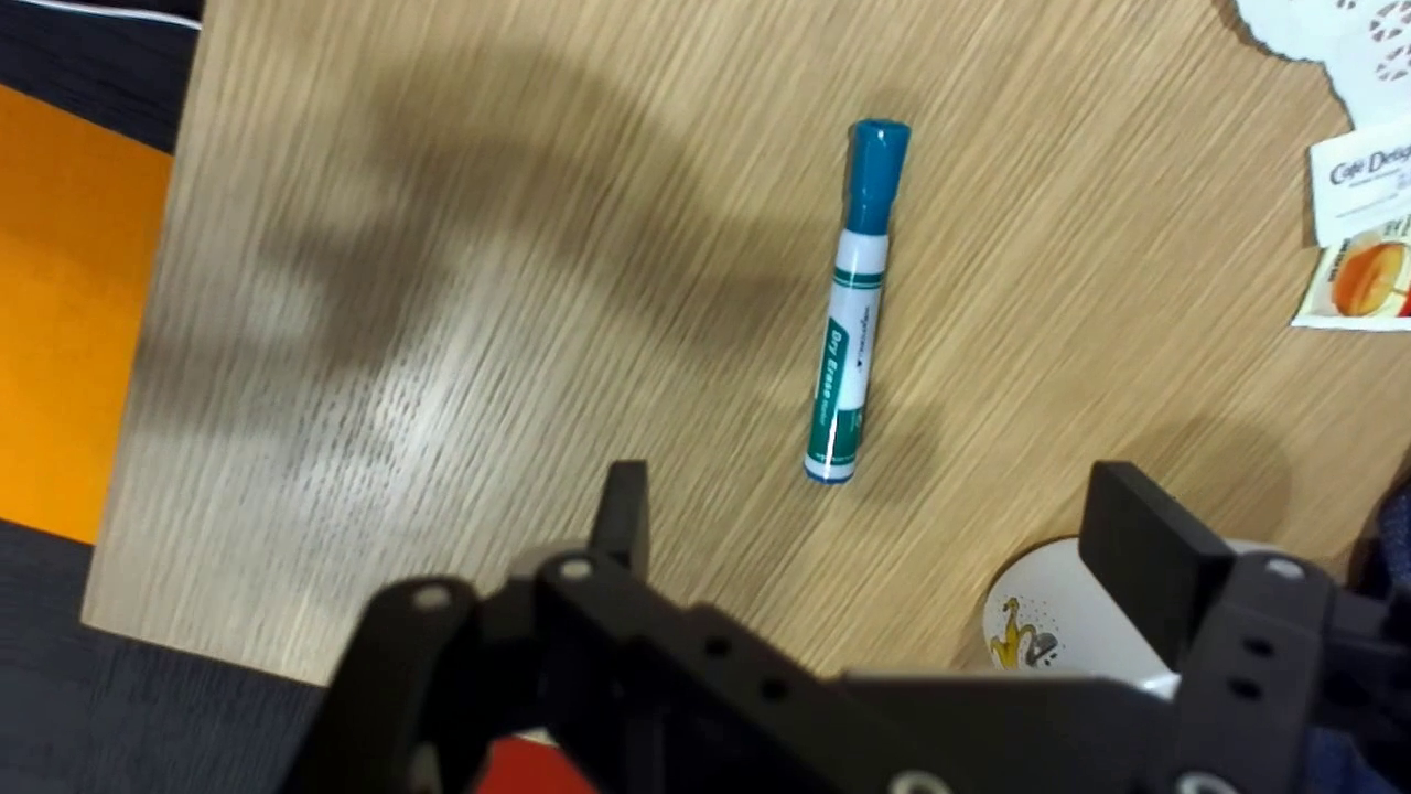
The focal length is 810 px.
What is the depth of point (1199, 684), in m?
0.085
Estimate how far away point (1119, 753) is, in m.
0.084
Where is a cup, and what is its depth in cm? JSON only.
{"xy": [1063, 613], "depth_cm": 30.7}
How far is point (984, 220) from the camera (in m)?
0.279
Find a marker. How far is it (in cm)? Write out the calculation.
Pixel: (850, 319)
Edges: (823, 483), (882, 121)
Span in pixels = sqrt((882 - 823)^2 + (483 - 121)^2) = 367 px
Physical span: about 12.7 cm
Distance = focal length * physical span / span in pixels = 810 * 12.7 / 367 = 28.0 cm
